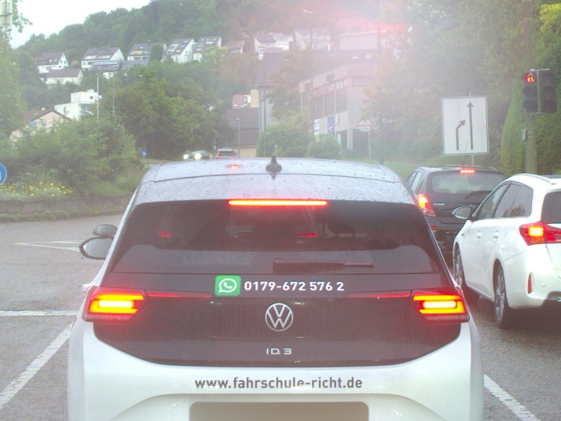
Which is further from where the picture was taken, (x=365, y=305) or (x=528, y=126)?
(x=528, y=126)

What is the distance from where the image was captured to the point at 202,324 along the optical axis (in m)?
5.82

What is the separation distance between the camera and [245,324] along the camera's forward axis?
5.80 m

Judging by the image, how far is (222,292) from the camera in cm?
579

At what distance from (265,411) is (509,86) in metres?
38.8

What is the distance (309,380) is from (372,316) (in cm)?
36

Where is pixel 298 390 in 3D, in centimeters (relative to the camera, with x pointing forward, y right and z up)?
(574, 7, -69)

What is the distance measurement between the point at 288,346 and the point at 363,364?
11.7 inches

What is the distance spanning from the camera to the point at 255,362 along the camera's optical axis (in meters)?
5.81

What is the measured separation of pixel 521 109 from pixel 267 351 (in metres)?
37.3

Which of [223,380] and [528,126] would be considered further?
[528,126]

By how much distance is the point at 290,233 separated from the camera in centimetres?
585

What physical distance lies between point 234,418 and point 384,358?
630 mm

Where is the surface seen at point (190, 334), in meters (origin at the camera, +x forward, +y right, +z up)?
(5.83, -0.35, -0.48)

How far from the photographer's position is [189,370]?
228 inches

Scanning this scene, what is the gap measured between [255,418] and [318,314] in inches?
18.3

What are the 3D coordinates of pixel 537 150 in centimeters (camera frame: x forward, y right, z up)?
(3386, 586, 135)

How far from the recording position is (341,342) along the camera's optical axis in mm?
5818

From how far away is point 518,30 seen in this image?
46665mm

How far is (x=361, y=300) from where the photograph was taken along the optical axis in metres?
5.93
